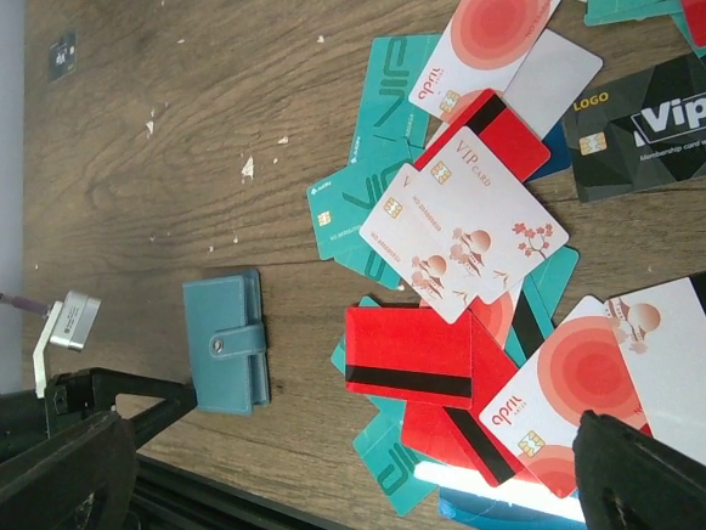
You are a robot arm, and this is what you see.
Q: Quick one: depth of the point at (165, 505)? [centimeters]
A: approx. 43.8cm
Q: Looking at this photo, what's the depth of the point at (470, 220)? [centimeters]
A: approx. 25.9cm
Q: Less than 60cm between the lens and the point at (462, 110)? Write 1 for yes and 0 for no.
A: 1
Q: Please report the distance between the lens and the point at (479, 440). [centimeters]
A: approx. 25.3cm
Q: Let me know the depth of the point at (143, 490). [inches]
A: approx. 18.2in
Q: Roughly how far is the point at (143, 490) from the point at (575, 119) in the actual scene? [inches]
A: approx. 19.3in
